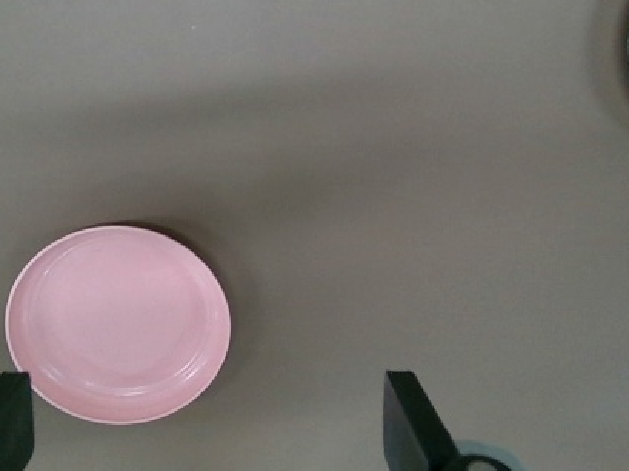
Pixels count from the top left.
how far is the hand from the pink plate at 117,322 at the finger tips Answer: About 410 millimetres
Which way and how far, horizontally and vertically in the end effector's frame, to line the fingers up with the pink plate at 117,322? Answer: 110 millimetres to the left; 122 millimetres down
